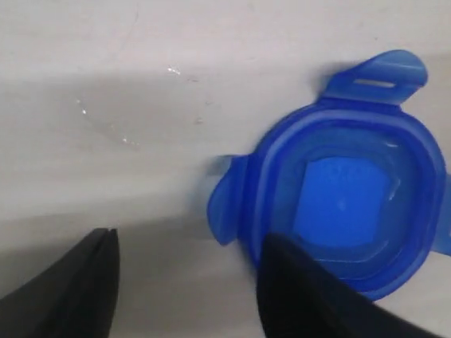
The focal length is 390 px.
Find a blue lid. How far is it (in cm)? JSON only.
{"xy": [345, 177], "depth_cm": 15.9}
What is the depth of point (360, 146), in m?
0.158
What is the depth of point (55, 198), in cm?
14.3
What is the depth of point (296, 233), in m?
0.159
